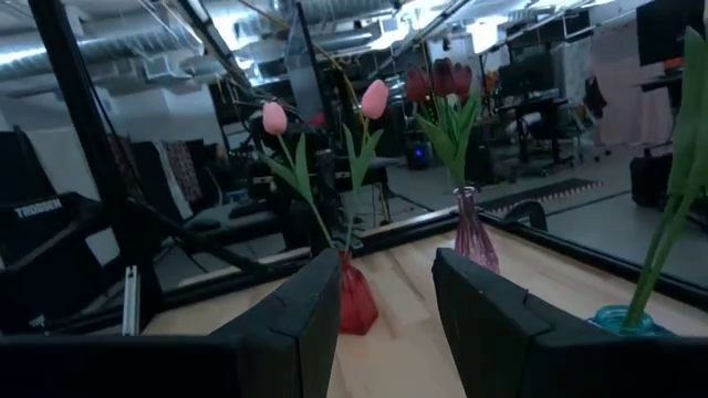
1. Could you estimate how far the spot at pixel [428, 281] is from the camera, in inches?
23.4 inches.
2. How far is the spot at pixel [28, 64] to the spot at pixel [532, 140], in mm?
5835 millimetres.
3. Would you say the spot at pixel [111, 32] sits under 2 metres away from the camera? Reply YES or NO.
NO.
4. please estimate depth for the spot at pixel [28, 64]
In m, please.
3.689 metres.
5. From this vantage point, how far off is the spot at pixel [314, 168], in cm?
59.6 centimetres.
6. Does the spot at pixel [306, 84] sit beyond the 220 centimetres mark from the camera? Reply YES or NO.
NO.
